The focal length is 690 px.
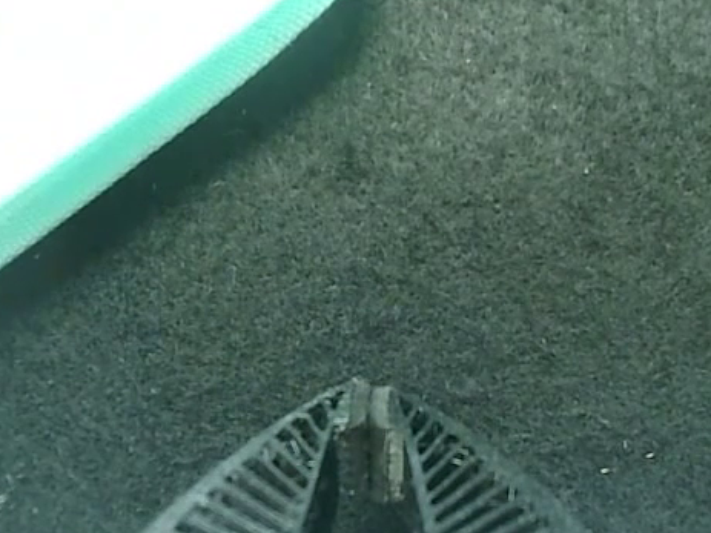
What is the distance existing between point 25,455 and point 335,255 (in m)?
0.07

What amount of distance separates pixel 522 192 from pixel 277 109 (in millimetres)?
55

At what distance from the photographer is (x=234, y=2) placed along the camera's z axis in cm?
15.5

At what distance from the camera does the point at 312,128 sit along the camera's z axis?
0.15 meters

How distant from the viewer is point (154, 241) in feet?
0.49

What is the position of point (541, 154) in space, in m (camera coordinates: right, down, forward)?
(0.038, -0.023, 0.141)

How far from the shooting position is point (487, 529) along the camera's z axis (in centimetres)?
9.1

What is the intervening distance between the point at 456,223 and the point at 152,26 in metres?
0.08

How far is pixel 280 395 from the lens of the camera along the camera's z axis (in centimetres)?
14.1

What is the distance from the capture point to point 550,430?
0.430 ft

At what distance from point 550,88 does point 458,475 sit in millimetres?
83

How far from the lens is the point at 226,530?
0.09 meters

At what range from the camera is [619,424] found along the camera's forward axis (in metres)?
0.13

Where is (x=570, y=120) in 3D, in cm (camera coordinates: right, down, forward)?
(4.4, -3.0, 14.1)

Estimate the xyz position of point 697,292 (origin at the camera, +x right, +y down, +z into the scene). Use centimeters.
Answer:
(6.7, 0.5, 13.1)

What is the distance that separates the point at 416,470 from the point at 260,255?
0.06 meters

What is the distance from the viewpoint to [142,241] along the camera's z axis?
5.95 inches

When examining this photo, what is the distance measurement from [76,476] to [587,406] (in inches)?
4.07
